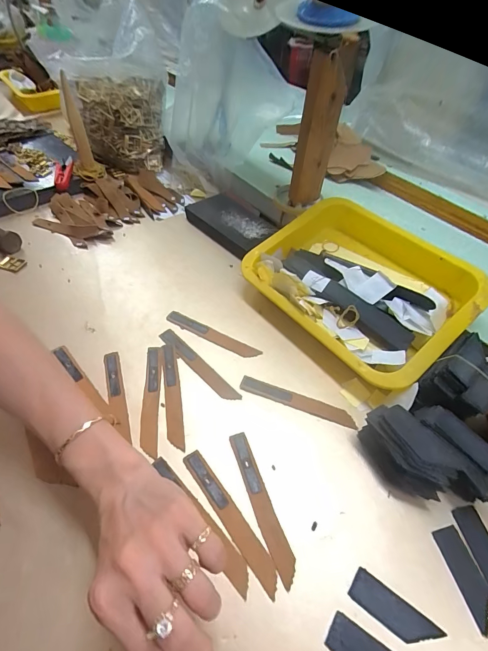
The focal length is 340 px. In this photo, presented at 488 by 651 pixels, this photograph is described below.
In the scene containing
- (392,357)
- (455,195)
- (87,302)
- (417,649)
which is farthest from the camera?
(455,195)

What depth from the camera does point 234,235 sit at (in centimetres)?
52.1

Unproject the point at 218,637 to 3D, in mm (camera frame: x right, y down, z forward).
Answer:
(-18, 221, 238)

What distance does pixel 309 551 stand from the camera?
0.896 ft

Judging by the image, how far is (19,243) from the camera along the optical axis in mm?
487

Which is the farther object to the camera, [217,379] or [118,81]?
[118,81]

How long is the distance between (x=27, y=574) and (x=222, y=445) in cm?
17.6

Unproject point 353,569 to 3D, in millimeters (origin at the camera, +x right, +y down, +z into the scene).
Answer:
(87, 193, 266)

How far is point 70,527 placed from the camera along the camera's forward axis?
278mm

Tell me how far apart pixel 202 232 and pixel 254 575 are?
0.45 m

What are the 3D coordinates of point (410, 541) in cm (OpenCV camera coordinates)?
(13.9, 18.0, 28.1)

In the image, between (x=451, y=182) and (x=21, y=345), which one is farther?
(x=451, y=182)

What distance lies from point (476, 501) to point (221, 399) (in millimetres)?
250

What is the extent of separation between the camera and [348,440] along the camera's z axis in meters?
0.34

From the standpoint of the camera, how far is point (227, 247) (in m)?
0.52

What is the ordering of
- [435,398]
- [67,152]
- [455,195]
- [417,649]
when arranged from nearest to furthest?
[417,649] < [435,398] < [455,195] < [67,152]

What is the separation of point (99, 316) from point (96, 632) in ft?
1.00

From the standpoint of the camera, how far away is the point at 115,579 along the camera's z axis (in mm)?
182

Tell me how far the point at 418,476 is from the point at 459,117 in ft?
2.03

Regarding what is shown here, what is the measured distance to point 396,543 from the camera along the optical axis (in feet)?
0.92

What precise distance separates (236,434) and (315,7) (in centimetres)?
46.5

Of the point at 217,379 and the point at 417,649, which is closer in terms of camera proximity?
the point at 417,649

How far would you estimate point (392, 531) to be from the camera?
0.28m
